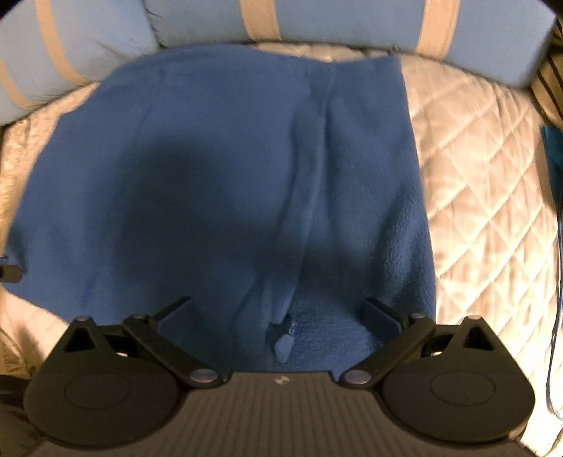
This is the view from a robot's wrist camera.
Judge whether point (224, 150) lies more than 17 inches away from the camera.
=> no
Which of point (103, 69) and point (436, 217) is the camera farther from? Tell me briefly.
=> Between point (436, 217) and point (103, 69), the one that lies farther from the camera is point (103, 69).
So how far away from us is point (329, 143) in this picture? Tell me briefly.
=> Measured from the camera, point (329, 143) is 8 inches away.
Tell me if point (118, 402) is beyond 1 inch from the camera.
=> yes
